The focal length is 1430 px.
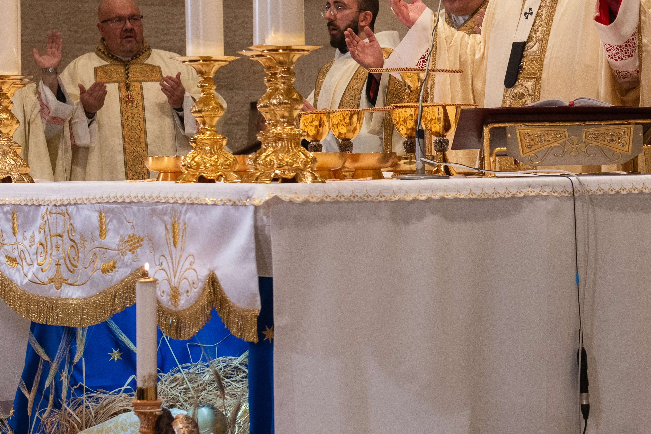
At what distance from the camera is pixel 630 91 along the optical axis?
14.1ft

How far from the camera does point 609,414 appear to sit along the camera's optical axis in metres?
3.36

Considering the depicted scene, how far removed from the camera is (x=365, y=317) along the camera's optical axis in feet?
9.89

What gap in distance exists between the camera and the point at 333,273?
2.98 meters

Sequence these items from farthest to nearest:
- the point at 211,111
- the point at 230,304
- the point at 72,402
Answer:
the point at 72,402 → the point at 211,111 → the point at 230,304

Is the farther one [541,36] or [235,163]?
[541,36]

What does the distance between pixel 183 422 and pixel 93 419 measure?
3.62ft

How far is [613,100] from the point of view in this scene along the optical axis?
4.32m

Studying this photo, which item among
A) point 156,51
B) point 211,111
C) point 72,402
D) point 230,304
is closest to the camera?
point 230,304

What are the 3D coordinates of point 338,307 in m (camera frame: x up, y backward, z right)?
(-0.19, -2.98, 0.03)

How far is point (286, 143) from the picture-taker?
3154mm

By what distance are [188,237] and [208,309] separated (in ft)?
0.59

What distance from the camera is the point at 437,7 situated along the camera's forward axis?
6725mm

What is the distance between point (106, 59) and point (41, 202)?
4017 mm

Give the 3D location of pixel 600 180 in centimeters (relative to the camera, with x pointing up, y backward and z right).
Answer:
(9, -334, 65)

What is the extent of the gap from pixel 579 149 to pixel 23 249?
1445mm

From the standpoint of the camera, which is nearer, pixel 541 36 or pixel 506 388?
pixel 506 388

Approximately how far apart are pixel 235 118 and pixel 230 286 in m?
7.43

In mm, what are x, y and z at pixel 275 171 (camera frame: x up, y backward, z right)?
(98, -3099, -108)

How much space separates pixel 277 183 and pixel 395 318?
1.25 feet

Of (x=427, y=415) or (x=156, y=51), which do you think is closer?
(x=427, y=415)

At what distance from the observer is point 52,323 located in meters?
3.61

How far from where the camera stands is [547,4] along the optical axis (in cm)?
449
